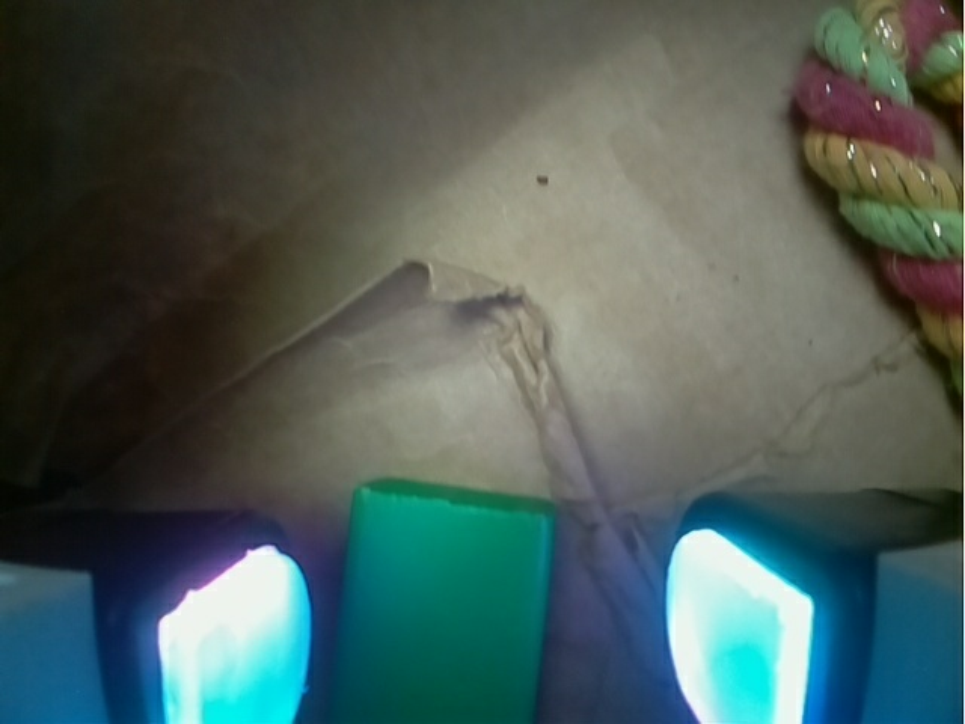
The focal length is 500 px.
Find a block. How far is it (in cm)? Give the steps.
Location: (447, 566)
Edge pixels: (343, 598), (543, 621)
Size in the image = √((543 − 343)² + (621 − 598)²) = 201 px
True size ≈ 3.0 cm
Depth = focal length × true size / size in the image = 500 × 3.0 / 201 = 7.5 cm
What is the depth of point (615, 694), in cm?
7.7
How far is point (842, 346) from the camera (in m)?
0.079
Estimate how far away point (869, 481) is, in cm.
7.6
